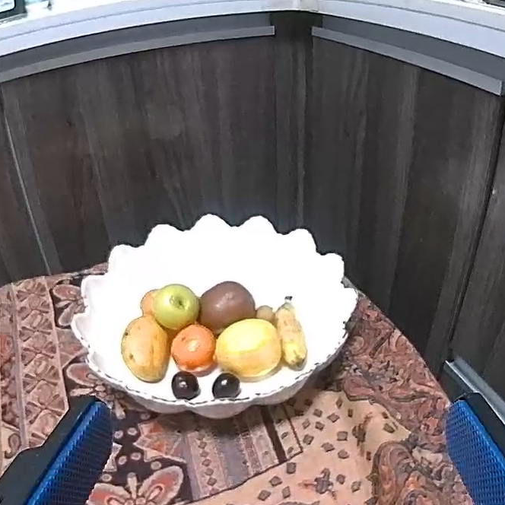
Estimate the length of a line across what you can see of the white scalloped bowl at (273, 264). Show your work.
Actual span: about 27.2 cm
Edges: (79, 312), (348, 321)
Span in the image = sqrt((348 - 79)^2 + (321 - 312)^2) = 269 px
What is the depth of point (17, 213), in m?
0.605
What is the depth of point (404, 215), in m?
0.550
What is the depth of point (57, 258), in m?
0.672
